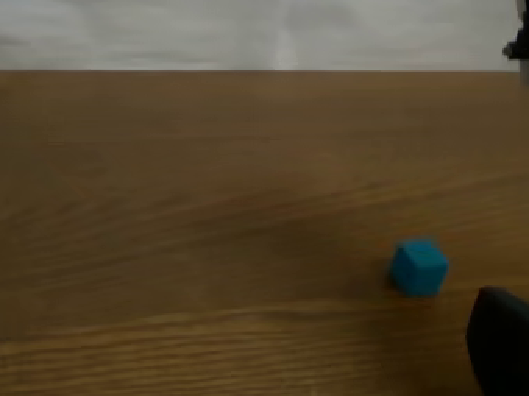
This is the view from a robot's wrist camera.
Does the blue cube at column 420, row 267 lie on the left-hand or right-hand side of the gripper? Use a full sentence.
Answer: To center on the blue cube at column 420, row 267, the arm must translate right.
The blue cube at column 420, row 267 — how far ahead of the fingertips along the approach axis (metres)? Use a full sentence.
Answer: Only counting the approach direction, the blue cube at column 420, row 267 is forward of the fingertip plane by 0.201 metres.
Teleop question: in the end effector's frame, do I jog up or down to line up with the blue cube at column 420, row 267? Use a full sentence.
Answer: To aim directly at the blue cube at column 420, row 267, the end effector must shift, in its own frame, down.
